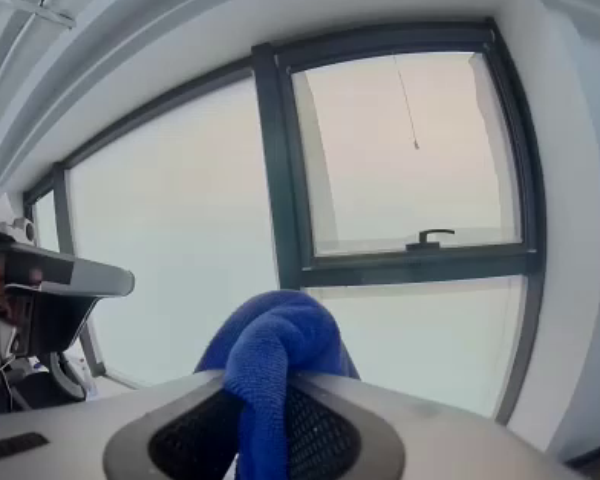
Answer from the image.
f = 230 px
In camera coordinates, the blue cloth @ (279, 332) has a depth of 9 centimeters.
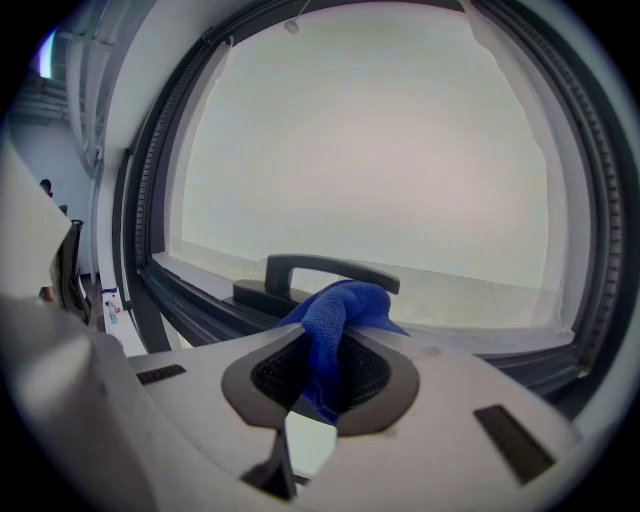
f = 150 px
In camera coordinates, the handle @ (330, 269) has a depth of 13 centimeters.
